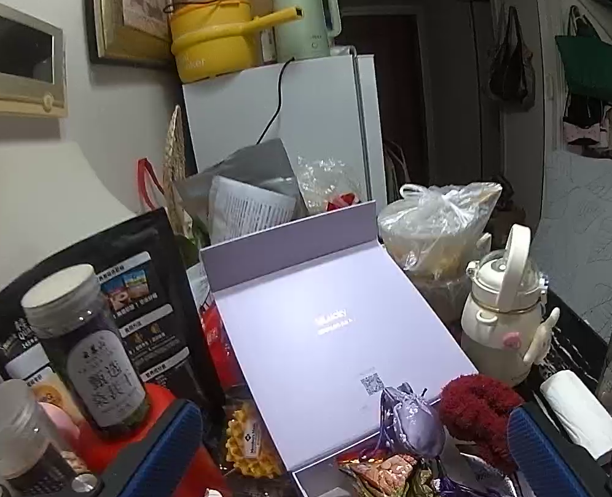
(1) I need to know which of the red scrunchie located at (479, 419) and the spot at pixel (485, 36) is farther from the camera. Answer in a sentence.
Solution: Of the red scrunchie located at (479, 419) and the spot at pixel (485, 36), the one sitting further away is the spot at pixel (485, 36).
(2) What's the distance to the purple pouch located at (415, 422) from the camera position? Answer in a sentence.
Solution: The range from the camera to the purple pouch located at (415, 422) is 28 centimetres.
(3) From where this photo was taken, how far away is the spot at pixel (288, 366)? Answer in a sentence.
Solution: The photo places the spot at pixel (288, 366) at a depth of 36 centimetres.
(4) Distance between the red scrunchie located at (479, 419) and the purple pouch located at (415, 422) please
Reply in plain English.
Solution: Straight-line distance, the red scrunchie located at (479, 419) to the purple pouch located at (415, 422): 6 centimetres.
(5) What depth would a depth sensor at the camera report for the spot at pixel (586, 97)? Answer in a sentence.
Solution: The camera sees the spot at pixel (586, 97) at a depth of 142 centimetres.
(6) Of the two, the spot at pixel (466, 395) and the spot at pixel (85, 153), which is closest to the camera? Answer in a sentence.
Solution: When the spot at pixel (466, 395) and the spot at pixel (85, 153) are compared by distance to the camera, the closer is the spot at pixel (466, 395).
(7) How far away from the viewer does the spot at pixel (65, 356) sit? Answer in a sentence.
Solution: From the viewpoint of this photo, the spot at pixel (65, 356) is 20 centimetres away.
